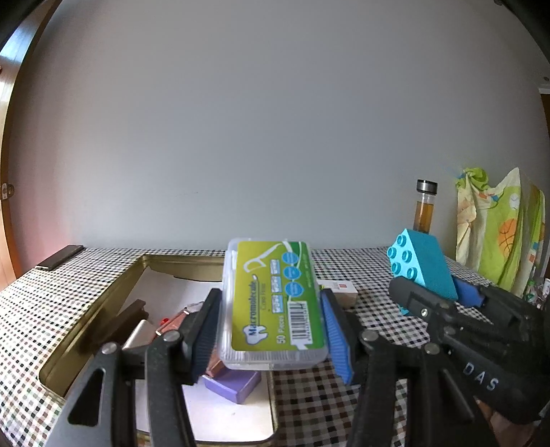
[request] Farther one, the surface at (347,335) or the surface at (192,207)?
[reply] the surface at (192,207)
[request] What depth would a depth sensor at the camera report for the surface at (285,189) (m)? A rough figure will do.
[reply] 0.52 m
[request] Which is closer: the surface at (221,148), the surface at (398,371)?
[reply] the surface at (398,371)
[request] Can you tell if the surface at (436,281) is more than 0.058 m away from the camera?
[reply] yes
[request] Is distance camera to the surface at (407,220) smaller than 0.9 m?
[reply] yes
[request] The surface at (285,189) is how far from the surface at (192,207) (m)? A rough figure will do.
[reply] 0.23 m
